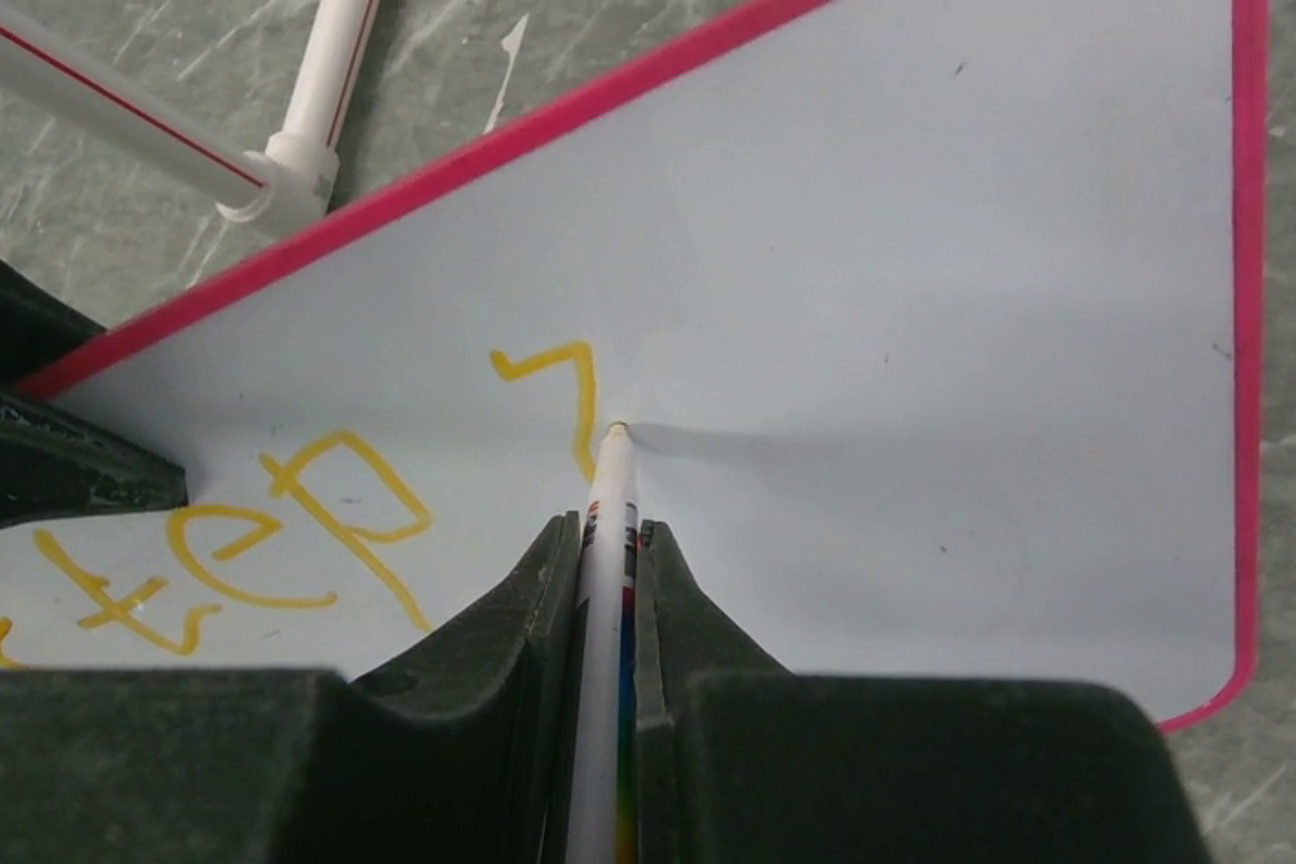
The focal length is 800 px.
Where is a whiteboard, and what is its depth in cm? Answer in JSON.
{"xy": [846, 251], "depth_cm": 16.4}
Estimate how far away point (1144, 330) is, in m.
0.179
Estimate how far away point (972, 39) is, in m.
0.144
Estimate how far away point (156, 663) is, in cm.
21.5
